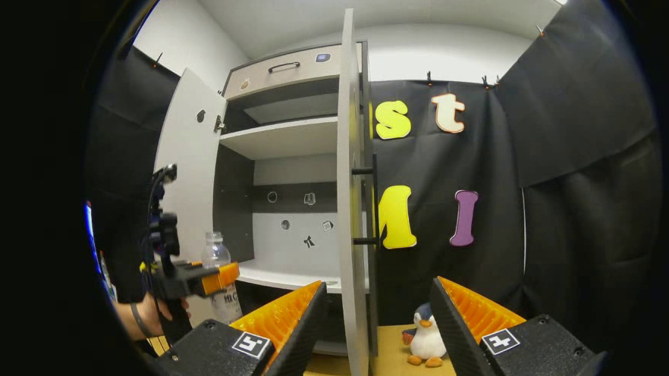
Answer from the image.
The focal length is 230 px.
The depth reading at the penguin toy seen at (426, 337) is 0.480 m.
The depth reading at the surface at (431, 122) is 1.112 m.
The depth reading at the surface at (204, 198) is 0.640 m.
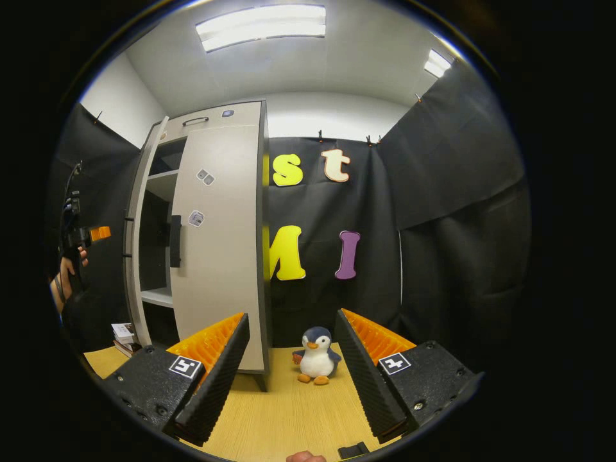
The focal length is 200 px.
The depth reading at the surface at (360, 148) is 1.191 m.
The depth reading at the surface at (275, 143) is 1.066 m.
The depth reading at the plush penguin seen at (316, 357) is 0.517 m.
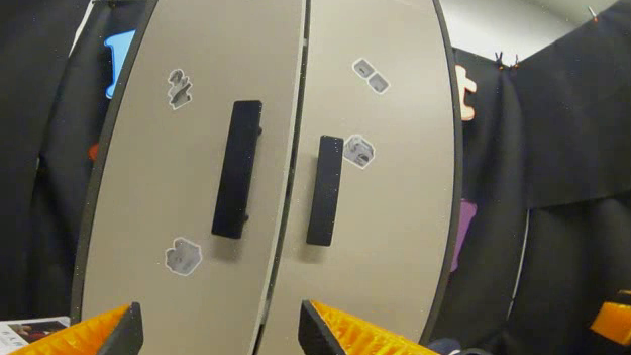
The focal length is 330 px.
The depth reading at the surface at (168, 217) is 0.339 m.
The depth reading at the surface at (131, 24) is 1.051 m.
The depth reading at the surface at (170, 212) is 0.340 m.
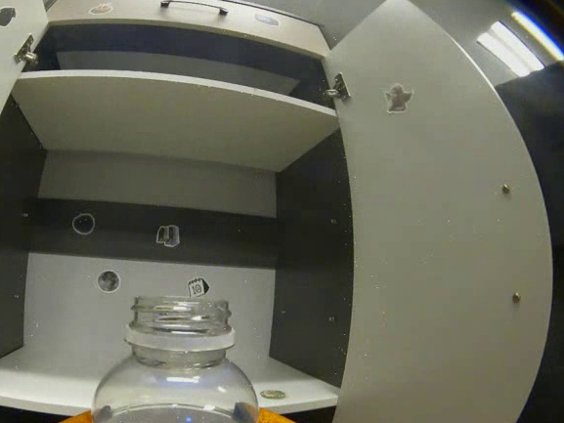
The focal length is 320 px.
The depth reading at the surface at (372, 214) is 0.360 m.
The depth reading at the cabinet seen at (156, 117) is 0.424 m.
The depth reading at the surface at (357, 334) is 0.337 m.
